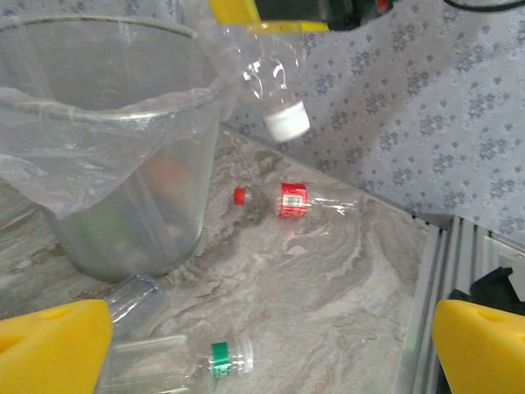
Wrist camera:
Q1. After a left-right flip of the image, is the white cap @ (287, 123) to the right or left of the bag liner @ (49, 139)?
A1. Left.

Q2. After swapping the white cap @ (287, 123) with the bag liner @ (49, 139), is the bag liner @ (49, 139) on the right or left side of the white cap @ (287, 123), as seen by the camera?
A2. Right.

